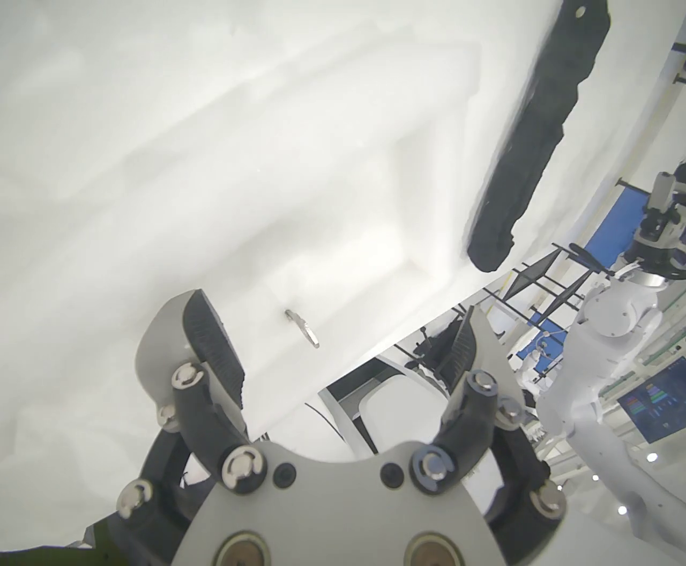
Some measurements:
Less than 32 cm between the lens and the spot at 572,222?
no

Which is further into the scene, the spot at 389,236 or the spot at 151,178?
the spot at 389,236

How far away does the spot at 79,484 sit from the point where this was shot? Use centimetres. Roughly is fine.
17 cm

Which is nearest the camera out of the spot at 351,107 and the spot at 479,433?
the spot at 479,433

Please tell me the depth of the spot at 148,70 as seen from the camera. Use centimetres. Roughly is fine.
8 cm

